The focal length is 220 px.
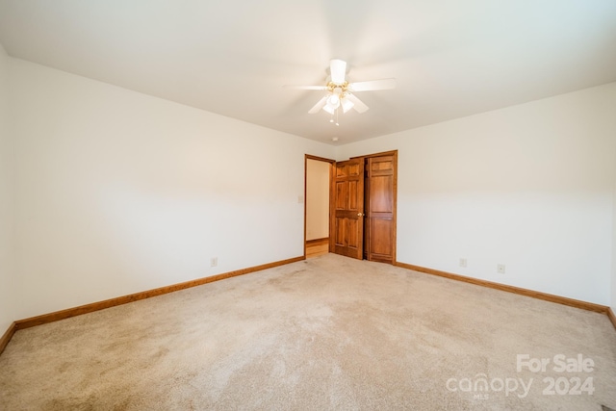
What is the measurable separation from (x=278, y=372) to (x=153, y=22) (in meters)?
2.74

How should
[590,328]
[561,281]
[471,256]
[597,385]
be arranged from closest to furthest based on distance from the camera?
[597,385], [590,328], [561,281], [471,256]

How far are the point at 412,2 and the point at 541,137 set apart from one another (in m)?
2.74

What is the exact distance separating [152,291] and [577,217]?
5297 mm

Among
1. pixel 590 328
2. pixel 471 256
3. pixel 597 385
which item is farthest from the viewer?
pixel 471 256

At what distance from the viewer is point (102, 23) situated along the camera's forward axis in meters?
1.65

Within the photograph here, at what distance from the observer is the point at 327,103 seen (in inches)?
86.9

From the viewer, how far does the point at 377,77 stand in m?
2.27

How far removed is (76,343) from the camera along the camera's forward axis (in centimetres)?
188

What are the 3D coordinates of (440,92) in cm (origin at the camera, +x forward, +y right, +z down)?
(263, 159, -135)

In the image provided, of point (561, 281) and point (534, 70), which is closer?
point (534, 70)

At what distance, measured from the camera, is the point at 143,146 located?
9.03ft

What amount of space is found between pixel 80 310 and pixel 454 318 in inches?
157

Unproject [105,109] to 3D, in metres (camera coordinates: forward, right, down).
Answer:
(2.49, -2.30, -1.09)

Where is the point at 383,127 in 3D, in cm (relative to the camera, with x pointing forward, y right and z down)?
(394, 136, -140)

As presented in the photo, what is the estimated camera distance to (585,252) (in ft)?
8.44

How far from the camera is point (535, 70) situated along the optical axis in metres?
2.18

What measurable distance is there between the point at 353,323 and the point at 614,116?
11.9ft

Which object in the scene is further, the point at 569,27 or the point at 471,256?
the point at 471,256

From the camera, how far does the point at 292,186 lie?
4441mm

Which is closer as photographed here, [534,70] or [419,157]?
[534,70]

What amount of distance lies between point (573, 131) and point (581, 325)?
2179 millimetres

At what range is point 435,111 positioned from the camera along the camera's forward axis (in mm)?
3199
